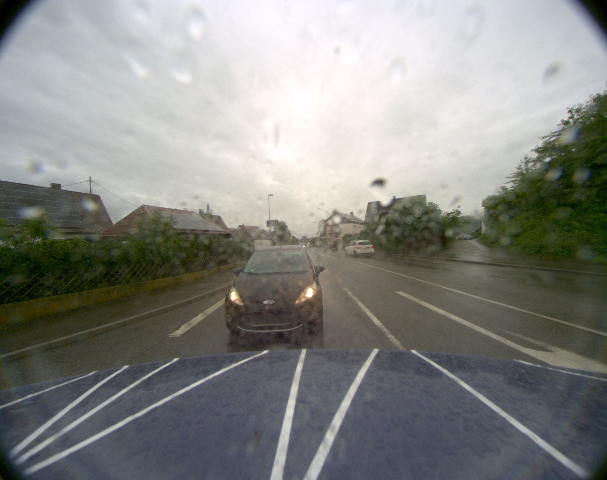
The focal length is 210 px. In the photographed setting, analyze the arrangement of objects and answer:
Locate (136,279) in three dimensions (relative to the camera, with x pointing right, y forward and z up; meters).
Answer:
(-5.26, 6.66, -1.15)

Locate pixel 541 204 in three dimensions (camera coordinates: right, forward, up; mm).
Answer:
(18835, 16945, 2977)

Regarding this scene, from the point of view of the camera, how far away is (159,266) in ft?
24.7

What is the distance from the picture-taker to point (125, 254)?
632 cm

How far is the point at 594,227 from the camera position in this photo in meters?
10.5

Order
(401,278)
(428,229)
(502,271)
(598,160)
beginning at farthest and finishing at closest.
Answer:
(428,229), (598,160), (502,271), (401,278)

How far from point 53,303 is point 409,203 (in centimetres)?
2303

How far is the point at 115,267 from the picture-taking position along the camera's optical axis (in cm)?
604

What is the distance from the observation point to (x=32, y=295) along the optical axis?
4717mm

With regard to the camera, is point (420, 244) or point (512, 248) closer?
point (512, 248)

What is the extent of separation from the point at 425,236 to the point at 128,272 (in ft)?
73.1

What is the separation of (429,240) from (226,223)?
4714 cm

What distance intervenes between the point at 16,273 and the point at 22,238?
5026mm

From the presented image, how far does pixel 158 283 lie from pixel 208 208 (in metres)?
41.0

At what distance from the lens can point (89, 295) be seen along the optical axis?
5655 mm

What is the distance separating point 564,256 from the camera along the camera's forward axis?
10.4 m

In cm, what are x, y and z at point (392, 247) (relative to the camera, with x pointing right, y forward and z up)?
(965, 2344, -59)

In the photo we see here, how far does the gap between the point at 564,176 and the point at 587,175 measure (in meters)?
1.24

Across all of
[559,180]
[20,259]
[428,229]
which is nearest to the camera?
[20,259]

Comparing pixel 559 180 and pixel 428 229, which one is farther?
pixel 428 229

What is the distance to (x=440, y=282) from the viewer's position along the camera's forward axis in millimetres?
7947

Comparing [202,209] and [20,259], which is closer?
[20,259]

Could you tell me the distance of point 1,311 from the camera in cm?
454
